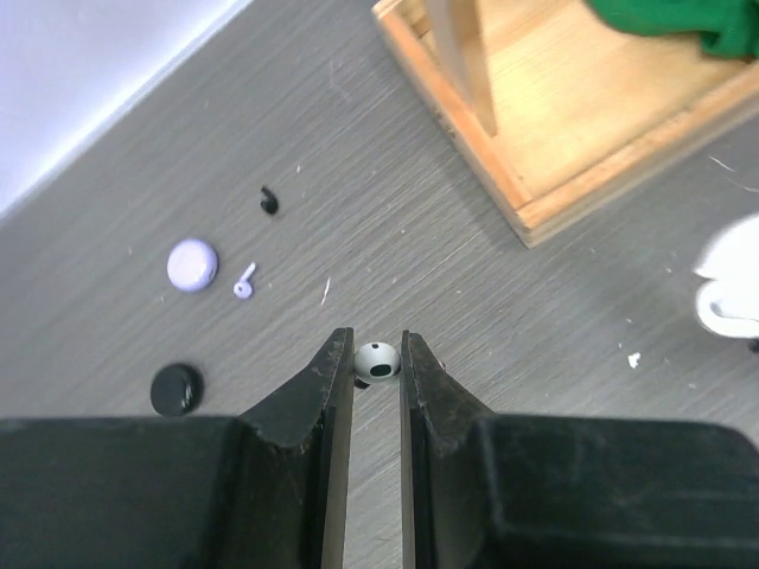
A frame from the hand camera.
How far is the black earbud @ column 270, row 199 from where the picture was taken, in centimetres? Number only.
43.2
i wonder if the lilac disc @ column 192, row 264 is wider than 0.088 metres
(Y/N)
N
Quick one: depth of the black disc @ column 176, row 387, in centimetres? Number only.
40.4
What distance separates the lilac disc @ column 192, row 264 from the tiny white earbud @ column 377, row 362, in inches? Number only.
13.1
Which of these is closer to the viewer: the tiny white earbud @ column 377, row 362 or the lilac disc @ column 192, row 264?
tiny white earbud
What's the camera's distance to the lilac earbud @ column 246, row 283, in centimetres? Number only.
41.5
